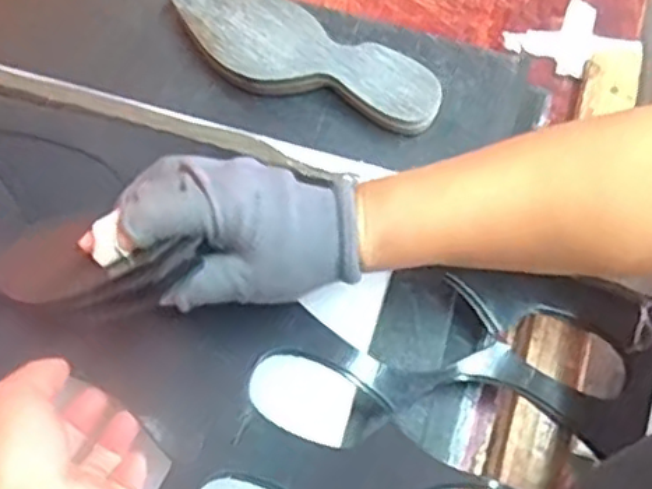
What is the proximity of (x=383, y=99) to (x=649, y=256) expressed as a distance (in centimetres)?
20.3

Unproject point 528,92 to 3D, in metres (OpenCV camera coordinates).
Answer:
(0.135, -0.101, 0.539)

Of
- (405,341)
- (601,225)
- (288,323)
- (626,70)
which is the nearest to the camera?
(601,225)

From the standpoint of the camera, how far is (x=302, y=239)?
0.39 meters

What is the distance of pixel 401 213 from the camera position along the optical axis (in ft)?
1.30

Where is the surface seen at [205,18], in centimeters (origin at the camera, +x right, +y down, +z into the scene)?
(-8.0, -15.0, 53.6)

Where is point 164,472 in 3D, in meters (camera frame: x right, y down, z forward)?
(-0.077, 0.108, 0.389)

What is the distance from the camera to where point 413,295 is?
0.48 m

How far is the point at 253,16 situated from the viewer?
539 millimetres

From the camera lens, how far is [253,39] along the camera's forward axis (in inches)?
20.93

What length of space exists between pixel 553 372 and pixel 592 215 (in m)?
0.11

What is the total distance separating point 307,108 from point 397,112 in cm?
6.1

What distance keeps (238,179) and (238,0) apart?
193 mm

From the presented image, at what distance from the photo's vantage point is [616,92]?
523 mm

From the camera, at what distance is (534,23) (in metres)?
0.57

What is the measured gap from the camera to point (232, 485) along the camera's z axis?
0.39 metres

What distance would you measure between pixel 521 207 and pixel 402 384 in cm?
11.5

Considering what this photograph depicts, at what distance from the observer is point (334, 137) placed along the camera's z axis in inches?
20.83

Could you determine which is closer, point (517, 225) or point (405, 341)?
point (517, 225)

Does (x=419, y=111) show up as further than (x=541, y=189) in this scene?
Yes

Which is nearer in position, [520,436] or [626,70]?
[520,436]

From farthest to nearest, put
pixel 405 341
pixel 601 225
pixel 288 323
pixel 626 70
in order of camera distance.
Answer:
pixel 626 70
pixel 405 341
pixel 288 323
pixel 601 225

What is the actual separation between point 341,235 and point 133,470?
0.15m
